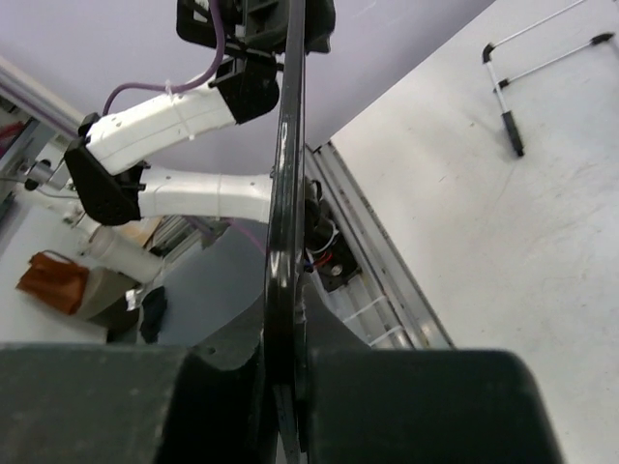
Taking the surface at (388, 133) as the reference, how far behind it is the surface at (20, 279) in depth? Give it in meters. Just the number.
1.528
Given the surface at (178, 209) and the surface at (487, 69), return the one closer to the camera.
surface at (178, 209)
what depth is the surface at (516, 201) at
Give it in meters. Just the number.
0.491
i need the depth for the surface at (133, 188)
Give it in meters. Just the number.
0.502
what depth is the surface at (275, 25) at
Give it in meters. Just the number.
0.300
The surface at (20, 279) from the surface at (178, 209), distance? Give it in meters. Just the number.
2.336
